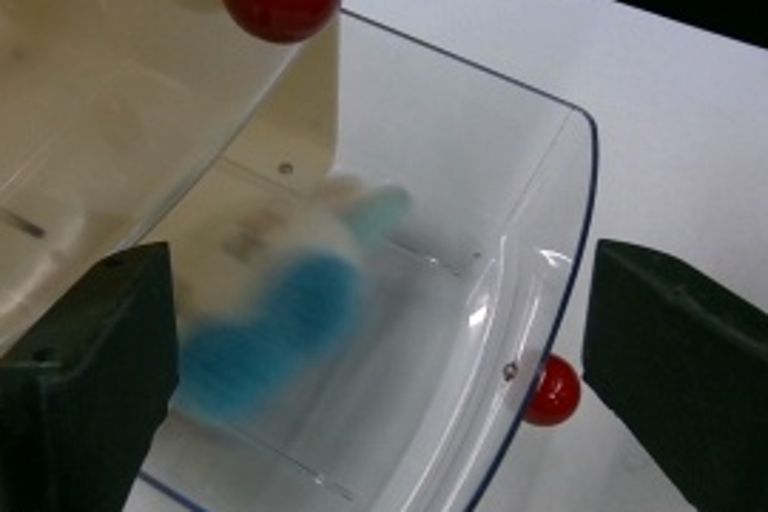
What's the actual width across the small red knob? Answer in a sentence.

I'd say 0.4 inches.

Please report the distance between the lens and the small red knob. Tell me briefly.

Close to 5.5 inches.

